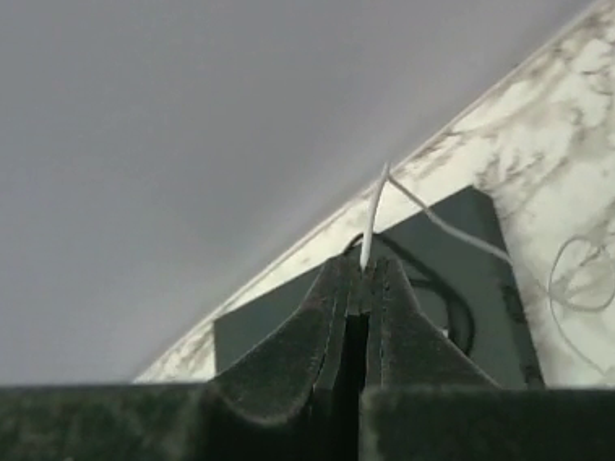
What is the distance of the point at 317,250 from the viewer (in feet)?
2.863

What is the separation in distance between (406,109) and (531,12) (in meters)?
0.178

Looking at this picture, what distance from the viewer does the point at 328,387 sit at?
0.250 feet

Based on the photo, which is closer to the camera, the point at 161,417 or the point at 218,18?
the point at 161,417

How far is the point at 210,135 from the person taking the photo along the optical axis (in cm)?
70.5

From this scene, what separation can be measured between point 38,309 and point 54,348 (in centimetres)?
11.2

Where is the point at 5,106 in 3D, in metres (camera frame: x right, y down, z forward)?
(-0.276, -0.116, 0.620)

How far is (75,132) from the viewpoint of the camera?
2.174 feet

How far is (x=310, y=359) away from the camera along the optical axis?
0.086 metres

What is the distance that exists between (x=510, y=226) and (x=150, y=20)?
40.7 cm

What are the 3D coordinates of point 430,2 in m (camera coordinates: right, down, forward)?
(0.123, -0.228, 0.612)

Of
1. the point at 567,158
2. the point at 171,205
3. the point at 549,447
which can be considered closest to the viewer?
the point at 549,447

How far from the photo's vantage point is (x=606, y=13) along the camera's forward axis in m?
0.629

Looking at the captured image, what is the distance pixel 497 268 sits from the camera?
617mm

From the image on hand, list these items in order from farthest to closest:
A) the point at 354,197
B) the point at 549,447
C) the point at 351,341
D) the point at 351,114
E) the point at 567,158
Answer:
the point at 354,197 > the point at 351,114 > the point at 567,158 > the point at 351,341 > the point at 549,447

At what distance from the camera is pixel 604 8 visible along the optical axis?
24.87 inches

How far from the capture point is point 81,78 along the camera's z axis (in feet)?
2.006

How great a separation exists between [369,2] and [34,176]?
0.391 m

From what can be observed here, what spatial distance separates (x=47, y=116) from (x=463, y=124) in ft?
1.455

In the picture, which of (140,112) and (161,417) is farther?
(140,112)

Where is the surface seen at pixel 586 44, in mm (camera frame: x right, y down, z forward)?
(298, -199, 638)

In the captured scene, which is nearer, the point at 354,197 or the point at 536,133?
the point at 536,133

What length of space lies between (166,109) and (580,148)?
16.67 inches
